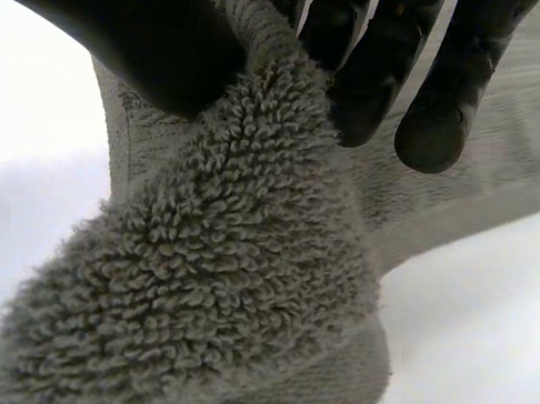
The point at <52, 59> has a depth from the camera of twenty-two centimetres.
The picture puts the point at <427, 300> at a depth of twenty-four centimetres.
The estimated depth of the point at <448, 361> from the camera is twenty-four centimetres.
